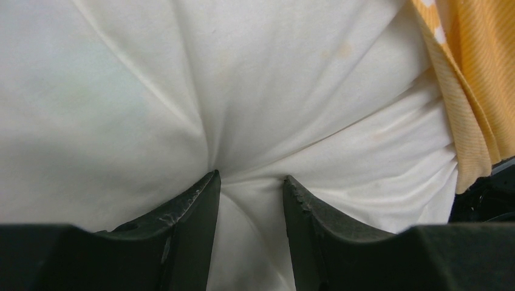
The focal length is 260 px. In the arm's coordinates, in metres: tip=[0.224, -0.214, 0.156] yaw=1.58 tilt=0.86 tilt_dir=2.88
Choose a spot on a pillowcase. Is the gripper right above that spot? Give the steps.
Pillowcase: pixel (474, 91)
Spot straight below the gripper: (248, 179)
Gap right in the picture ≈ 0.114 m
Gap up in the picture ≈ 0.049 m
Picture right, in the arm's axes = (cos(yaw), sin(yaw)) = (cos(1.58), sin(1.58)) = (-0.009, 1.000)
Picture up, in the arm's axes = (-sin(yaw), cos(yaw)) = (-1.000, -0.009)
Move = gap right * picture right + gap up * picture up = 0.114 * (-0.009, 1.000) + 0.049 * (-1.000, -0.009) = (-0.050, 0.114) m
New position = tip + move = (0.224, -0.214) + (-0.050, 0.114) = (0.174, -0.100) m
Length of the move = sqrt((-0.050)^2 + 0.114^2) = 0.124 m
Lined up (within 0.02 m)? 0.124 >= 0.02, so no
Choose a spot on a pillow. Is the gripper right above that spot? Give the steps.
Pillow: pixel (243, 91)
Spot straight below the gripper: (248, 179)
Gap right in the picture ≈ -0.012 m
Gap up in the picture ≈ 0.045 m
Picture right, in the arm's axes = (cos(yaw), sin(yaw)) = (cos(1.58), sin(1.58)) = (-0.009, 1.000)
Picture up, in the arm's axes = (-sin(yaw), cos(yaw)) = (-1.000, -0.009)
Move = gap right * picture right + gap up * picture up = -0.012 * (-0.009, 1.000) + 0.045 * (-1.000, -0.009) = (-0.045, -0.012) m
New position = tip + move = (0.224, -0.214) + (-0.045, -0.012) = (0.179, -0.226) m
Length of the move = sqrt((-0.045)^2 + (-0.012)^2) = 0.047 m
Lined up (within 0.02 m)? 0.047 >= 0.02, so no
